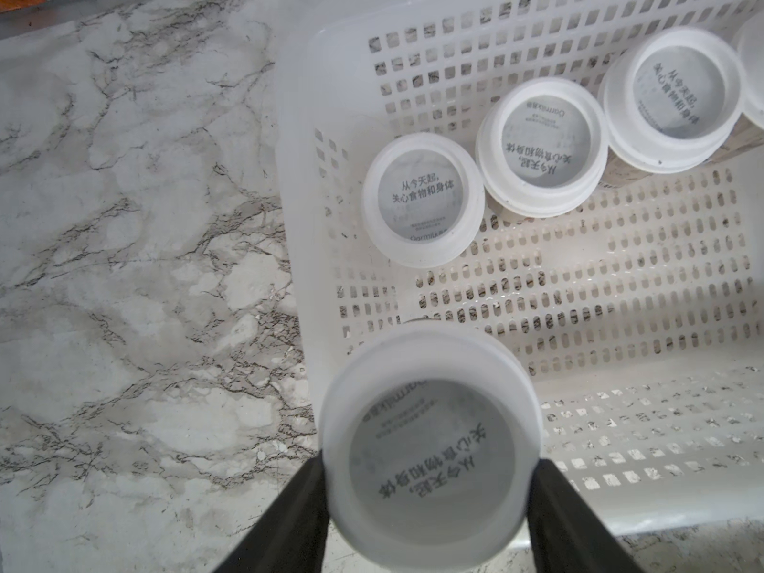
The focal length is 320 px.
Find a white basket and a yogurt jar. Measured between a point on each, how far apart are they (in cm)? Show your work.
White basket: pixel (684, 307), depth ≈ 24.5 cm
Yogurt jar: pixel (422, 201), depth ≈ 18.0 cm
Difference across the image ≈ 20.7 cm
Depth difference = 24.5 - 18.0 = 6.5 cm
Straight-line distance = √(difference across the image² + depth difference²) = √(20.7² + 6.5²) = 21.7 cm
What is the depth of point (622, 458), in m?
0.178
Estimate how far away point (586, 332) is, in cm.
25.1
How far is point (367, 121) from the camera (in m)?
0.214
